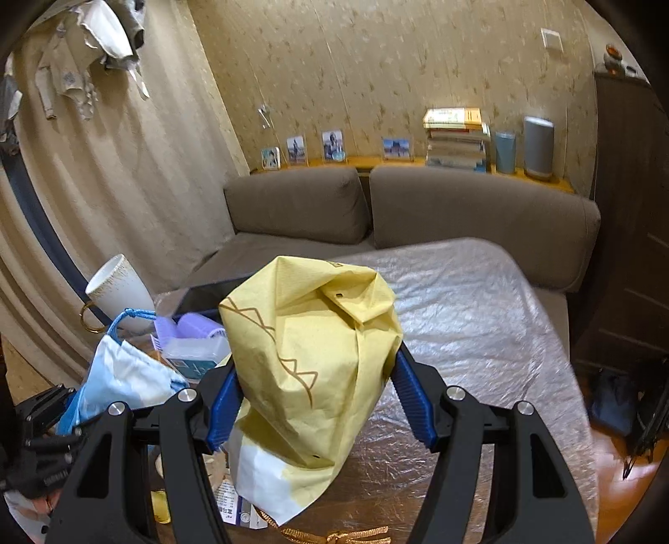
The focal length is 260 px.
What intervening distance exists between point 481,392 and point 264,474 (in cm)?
18.0

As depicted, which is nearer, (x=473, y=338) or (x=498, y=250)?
(x=473, y=338)

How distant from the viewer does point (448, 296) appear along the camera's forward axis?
0.252m

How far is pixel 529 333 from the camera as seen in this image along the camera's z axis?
186mm

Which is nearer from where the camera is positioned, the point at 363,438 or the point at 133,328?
the point at 363,438

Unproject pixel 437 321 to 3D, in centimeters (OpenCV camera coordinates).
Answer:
(11.5, 4.0, 23.4)

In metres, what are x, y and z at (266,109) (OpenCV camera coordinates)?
(-0.335, -1.041, 1.285)

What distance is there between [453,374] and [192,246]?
1.583 metres

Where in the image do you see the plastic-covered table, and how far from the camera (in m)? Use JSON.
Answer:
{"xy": [480, 301], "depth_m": 0.234}

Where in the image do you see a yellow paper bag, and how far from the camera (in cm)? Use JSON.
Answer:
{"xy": [309, 355], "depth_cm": 8.6}

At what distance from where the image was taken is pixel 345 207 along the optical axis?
3.647ft

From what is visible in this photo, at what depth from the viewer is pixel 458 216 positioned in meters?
0.818

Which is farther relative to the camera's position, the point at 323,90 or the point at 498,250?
the point at 323,90

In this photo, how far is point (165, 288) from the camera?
1345mm

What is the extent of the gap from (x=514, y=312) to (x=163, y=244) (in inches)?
61.87

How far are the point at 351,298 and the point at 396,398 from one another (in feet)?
0.461

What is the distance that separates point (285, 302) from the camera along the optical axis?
95 mm

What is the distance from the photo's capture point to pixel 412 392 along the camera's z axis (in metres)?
0.079

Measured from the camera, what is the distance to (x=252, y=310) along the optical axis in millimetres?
88
